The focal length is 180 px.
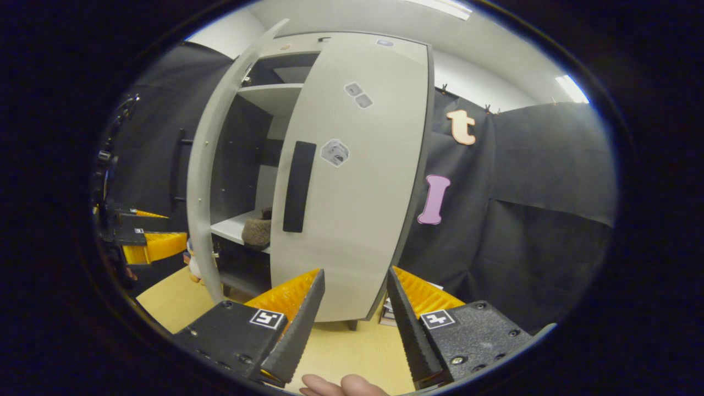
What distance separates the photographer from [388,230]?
299 millimetres

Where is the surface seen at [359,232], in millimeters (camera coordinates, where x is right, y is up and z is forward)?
(11, -57, 286)

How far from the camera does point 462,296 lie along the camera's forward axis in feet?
2.872

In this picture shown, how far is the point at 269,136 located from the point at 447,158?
2.925ft

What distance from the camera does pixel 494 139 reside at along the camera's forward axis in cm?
75.6

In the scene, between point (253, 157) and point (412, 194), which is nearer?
point (412, 194)

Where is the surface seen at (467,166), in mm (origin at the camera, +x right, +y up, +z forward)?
(658, 236, 838)

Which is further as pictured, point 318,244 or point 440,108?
point 440,108

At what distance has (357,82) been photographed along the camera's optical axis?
0.766 feet

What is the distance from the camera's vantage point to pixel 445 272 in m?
0.957

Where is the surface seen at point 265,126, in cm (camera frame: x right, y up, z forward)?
(-34.1, 33.7, 57.0)

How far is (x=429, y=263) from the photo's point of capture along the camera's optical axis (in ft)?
3.133

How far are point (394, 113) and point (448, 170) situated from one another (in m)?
0.747

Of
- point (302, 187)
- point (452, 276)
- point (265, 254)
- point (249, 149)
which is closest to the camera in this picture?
point (302, 187)

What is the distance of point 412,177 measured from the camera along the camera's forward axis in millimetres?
290

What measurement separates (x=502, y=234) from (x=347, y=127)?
3.347ft

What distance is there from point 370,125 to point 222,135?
15.47 inches

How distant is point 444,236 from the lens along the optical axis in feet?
3.008

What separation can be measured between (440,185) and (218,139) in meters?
0.984

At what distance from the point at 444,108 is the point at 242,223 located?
1184mm

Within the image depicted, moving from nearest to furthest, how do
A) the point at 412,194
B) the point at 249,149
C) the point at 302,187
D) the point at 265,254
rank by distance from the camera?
the point at 302,187, the point at 412,194, the point at 249,149, the point at 265,254

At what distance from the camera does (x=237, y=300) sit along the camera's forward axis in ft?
1.400

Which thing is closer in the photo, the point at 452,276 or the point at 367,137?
the point at 367,137
